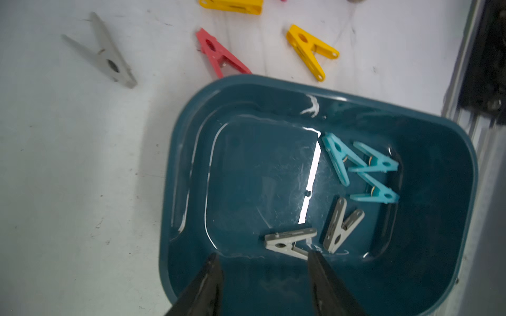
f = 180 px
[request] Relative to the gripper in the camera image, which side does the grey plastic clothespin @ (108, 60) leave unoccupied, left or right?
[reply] Right
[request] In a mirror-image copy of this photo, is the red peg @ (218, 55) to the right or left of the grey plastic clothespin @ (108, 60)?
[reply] Left
